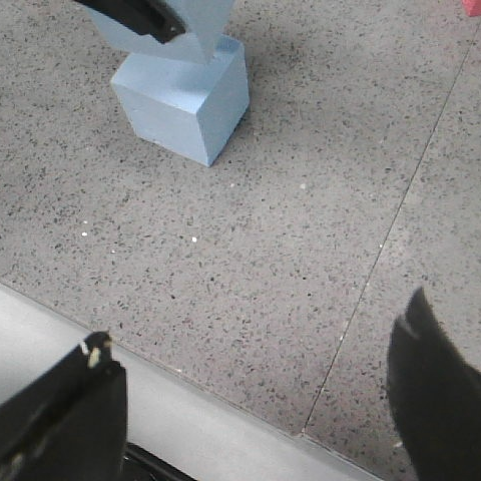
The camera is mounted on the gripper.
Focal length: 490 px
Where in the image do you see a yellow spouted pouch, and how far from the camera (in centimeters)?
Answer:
I can't see the yellow spouted pouch here.
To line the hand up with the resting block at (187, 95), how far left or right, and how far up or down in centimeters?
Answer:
3.7 cm to the left / 4.2 cm up.
